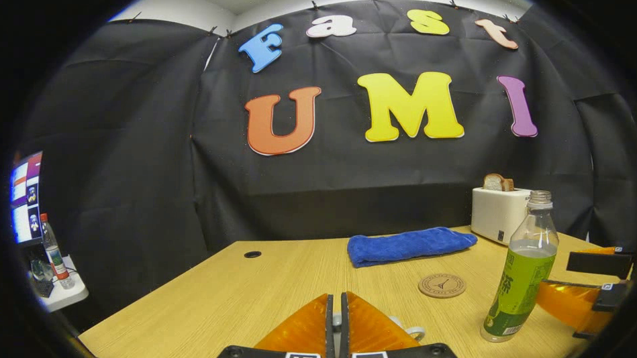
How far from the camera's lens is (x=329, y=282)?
38.0 cm

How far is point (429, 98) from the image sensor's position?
0.629 metres

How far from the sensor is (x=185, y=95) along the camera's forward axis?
79.1 centimetres

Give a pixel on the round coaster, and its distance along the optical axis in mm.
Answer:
[442,286], 281 mm

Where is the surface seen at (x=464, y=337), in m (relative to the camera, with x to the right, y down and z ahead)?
(0.176, 0.213, 0.142)

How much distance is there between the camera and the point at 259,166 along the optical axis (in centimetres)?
77.9

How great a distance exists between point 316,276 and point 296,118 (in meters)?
0.611

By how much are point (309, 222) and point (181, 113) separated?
30.67 inches

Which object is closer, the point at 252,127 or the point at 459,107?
the point at 459,107

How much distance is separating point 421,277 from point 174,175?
0.914m

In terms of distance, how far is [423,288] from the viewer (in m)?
0.291

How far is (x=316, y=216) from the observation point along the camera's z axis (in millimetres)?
713

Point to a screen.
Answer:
(26, 196)

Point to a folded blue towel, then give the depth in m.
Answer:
(410, 245), 0.467 m

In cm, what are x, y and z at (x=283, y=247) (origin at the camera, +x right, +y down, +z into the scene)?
(-11.5, 24.6, 64.5)

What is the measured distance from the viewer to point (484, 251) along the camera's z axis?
0.387m

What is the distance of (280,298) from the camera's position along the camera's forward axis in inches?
12.80

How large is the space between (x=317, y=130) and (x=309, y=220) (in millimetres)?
356

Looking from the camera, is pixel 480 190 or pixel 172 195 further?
pixel 172 195
